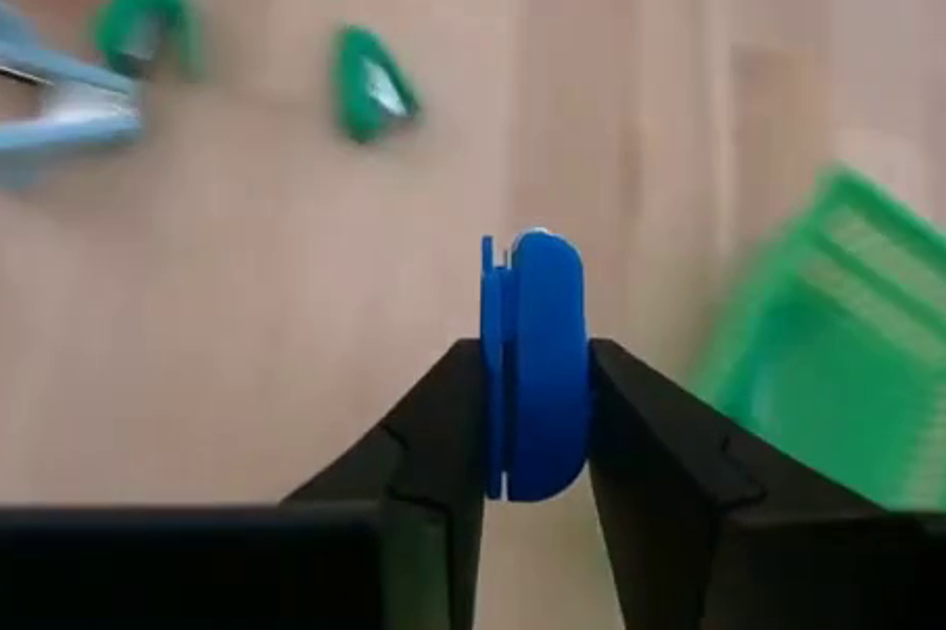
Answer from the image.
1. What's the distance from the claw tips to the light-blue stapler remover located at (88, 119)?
The light-blue stapler remover located at (88, 119) is 18.3cm away.
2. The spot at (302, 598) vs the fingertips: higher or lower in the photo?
The spot at (302, 598) is lower in the photo.
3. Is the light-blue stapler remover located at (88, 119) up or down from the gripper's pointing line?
In the gripper's own frame, the vertical direction toward the light-blue stapler remover located at (88, 119) is up.
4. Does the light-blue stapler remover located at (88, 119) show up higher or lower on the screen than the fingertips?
The light-blue stapler remover located at (88, 119) is higher in the image.
